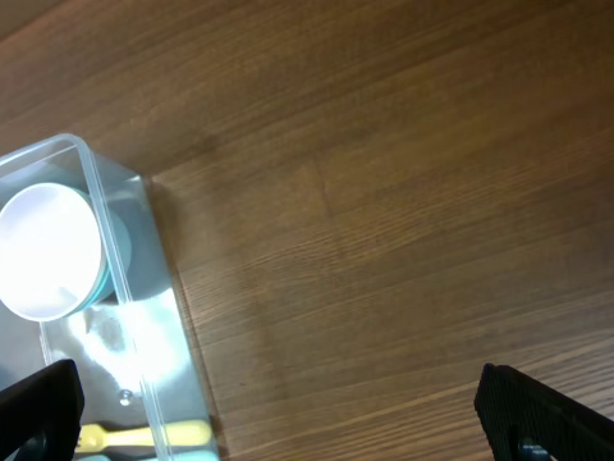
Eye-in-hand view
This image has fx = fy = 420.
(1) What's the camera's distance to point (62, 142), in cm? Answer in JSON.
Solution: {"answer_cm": 33.2}
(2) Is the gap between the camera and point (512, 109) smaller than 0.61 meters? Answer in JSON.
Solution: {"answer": true}
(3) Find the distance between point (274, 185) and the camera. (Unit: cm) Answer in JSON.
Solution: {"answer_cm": 38.0}
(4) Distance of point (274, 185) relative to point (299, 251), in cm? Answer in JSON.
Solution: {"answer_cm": 6.5}
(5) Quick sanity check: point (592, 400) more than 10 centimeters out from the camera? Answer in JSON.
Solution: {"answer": true}
